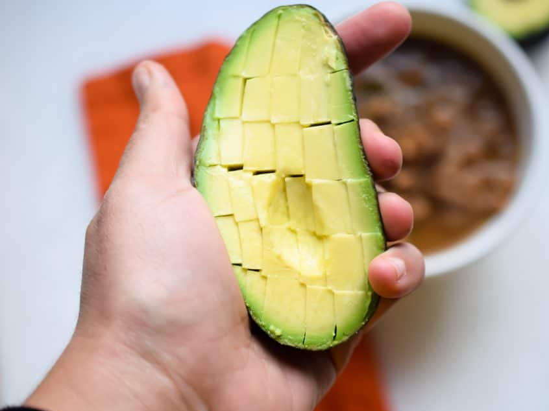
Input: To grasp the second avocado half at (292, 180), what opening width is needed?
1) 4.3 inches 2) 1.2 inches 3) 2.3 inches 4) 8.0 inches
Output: 3
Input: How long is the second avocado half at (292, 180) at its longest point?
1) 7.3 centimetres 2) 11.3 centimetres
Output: 2
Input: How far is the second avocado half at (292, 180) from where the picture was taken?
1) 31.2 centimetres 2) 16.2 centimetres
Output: 1
